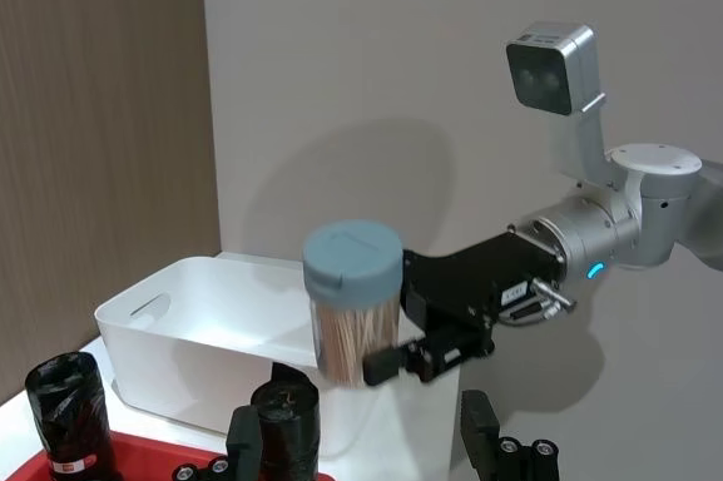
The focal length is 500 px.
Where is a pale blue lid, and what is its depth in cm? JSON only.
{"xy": [351, 258], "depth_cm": 24.4}
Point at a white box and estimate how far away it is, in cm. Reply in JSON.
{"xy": [167, 353], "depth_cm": 48.7}
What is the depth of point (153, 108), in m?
0.75
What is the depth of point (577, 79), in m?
0.26
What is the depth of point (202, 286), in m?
0.68
